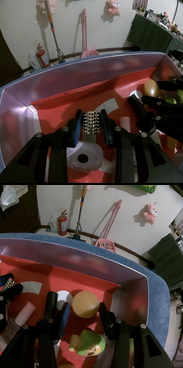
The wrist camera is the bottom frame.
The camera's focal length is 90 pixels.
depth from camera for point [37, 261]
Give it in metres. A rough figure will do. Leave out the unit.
0.12

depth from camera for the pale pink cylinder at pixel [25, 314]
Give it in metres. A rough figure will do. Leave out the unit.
0.09

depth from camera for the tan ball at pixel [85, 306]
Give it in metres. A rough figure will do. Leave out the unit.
0.11

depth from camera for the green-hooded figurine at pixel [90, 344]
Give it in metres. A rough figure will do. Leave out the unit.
0.08

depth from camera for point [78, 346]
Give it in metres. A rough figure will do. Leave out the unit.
0.08

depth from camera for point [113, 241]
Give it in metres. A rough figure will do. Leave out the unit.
1.20

